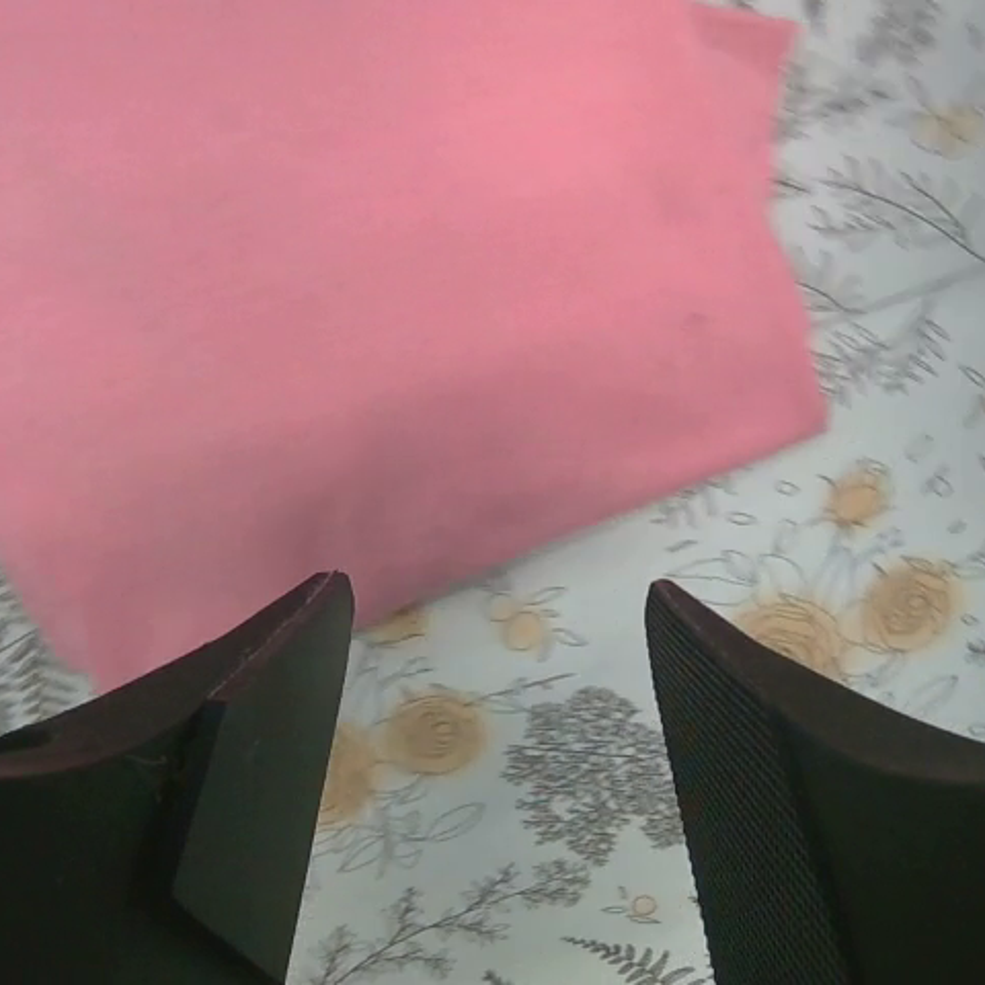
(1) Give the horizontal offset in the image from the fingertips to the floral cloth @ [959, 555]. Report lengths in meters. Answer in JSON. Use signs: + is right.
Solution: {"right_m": 0.14}
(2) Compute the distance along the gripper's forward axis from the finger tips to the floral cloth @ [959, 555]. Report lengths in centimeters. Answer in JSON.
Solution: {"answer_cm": 6}
